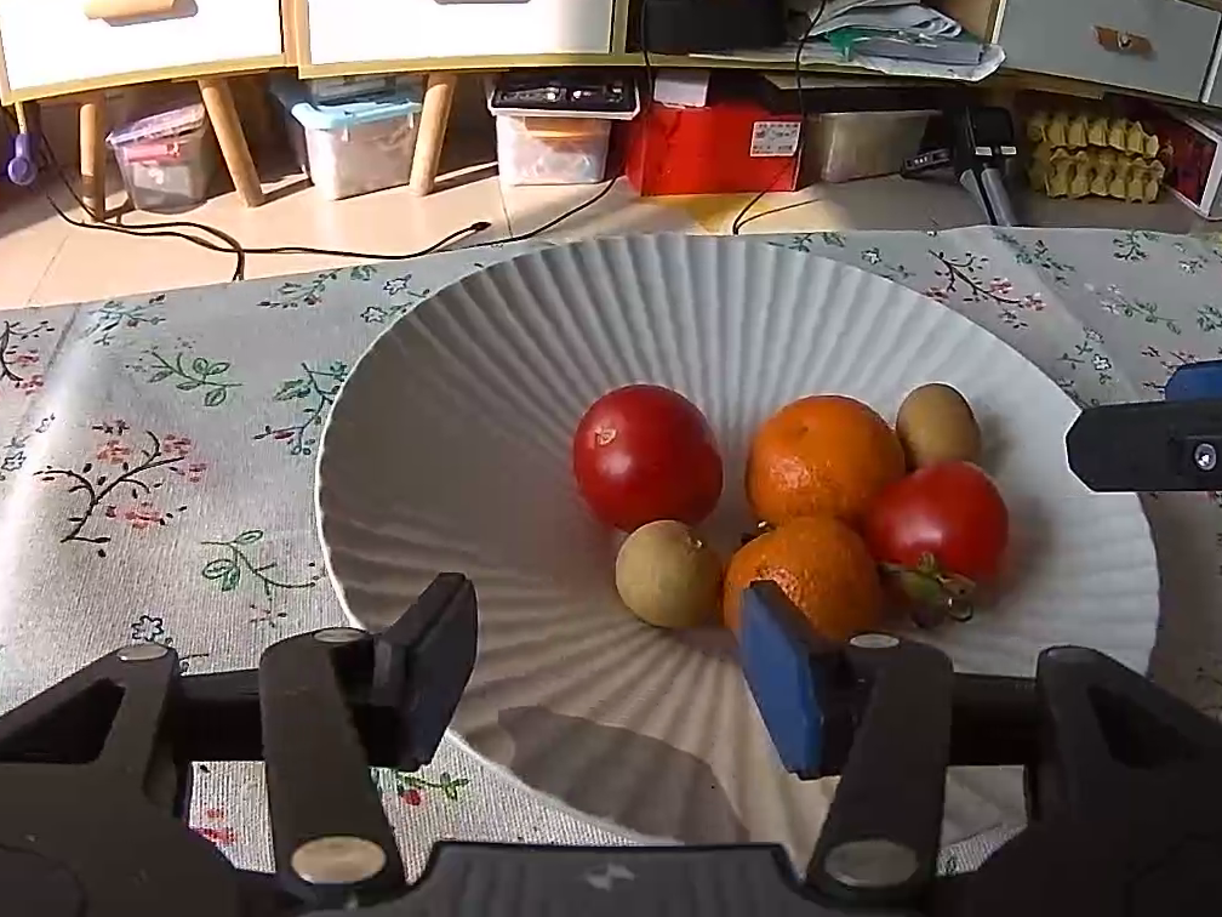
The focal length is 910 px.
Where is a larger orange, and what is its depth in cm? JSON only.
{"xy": [824, 457], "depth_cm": 21.8}
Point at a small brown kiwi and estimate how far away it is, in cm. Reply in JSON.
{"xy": [668, 573], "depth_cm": 20.1}
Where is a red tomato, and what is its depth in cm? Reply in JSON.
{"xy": [646, 457], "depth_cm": 21.7}
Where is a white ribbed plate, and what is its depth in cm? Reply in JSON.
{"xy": [502, 339], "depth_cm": 25.5}
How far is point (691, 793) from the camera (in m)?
0.149
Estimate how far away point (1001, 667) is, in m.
0.183
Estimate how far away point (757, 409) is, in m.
0.269
